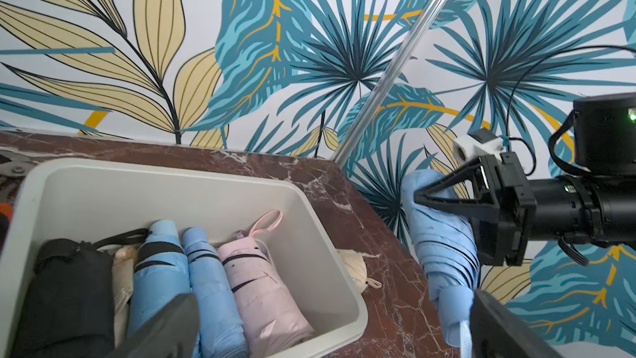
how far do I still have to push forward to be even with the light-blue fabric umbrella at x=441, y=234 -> 136 mm
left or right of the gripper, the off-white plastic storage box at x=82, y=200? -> left
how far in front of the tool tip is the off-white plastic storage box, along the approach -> 158 mm
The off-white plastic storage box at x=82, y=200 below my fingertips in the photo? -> no
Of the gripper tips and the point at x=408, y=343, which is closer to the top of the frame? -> the gripper tips
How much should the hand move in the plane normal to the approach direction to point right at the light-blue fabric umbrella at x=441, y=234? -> right 103 mm and down 101 mm
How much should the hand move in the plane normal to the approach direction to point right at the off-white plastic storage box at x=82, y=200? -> left 241 mm and down 80 mm
